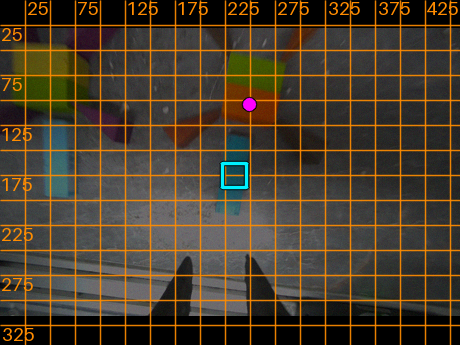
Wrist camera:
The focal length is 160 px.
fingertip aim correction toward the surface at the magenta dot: Right: 0.028 m and up: 0.072 m
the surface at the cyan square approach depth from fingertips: 0.109 m
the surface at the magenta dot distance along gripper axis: 0.123 m
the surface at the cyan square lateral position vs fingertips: Right: 0.013 m
